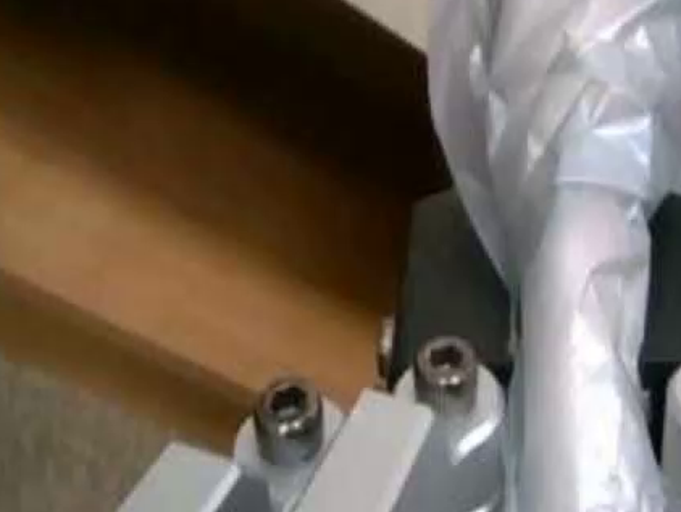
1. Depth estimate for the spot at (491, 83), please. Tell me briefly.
Roughly 11.3 centimetres from the viewpoint.
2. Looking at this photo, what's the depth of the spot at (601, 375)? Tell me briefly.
The spot at (601, 375) sits about 9.5 centimetres away.
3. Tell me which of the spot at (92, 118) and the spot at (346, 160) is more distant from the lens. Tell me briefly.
It's the spot at (346, 160).
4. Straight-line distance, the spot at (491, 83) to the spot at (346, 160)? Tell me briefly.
Around 54.5 centimetres.
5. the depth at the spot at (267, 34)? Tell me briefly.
The camera is 69.8 centimetres from the spot at (267, 34).
